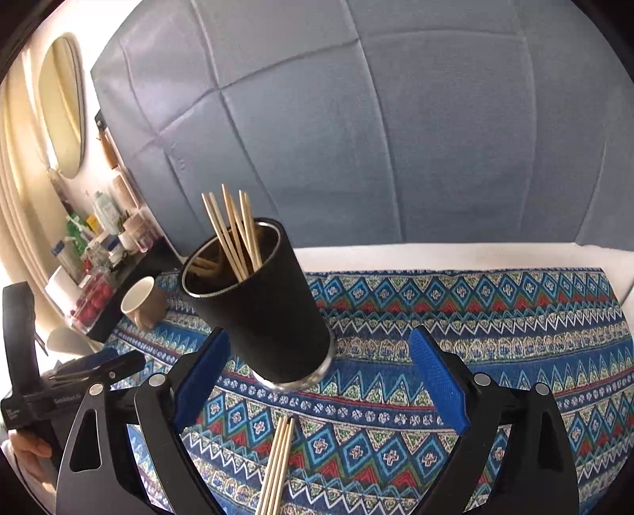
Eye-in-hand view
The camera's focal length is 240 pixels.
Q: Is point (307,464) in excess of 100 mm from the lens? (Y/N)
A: Y.
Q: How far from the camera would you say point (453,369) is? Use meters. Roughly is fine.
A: 0.07 m.
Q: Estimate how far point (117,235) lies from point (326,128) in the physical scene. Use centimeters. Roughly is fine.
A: 67 cm.
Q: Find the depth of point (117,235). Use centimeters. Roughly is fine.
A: 54 cm.
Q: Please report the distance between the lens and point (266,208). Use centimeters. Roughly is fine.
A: 40 cm.
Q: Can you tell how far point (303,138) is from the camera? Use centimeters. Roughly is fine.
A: 29 cm.
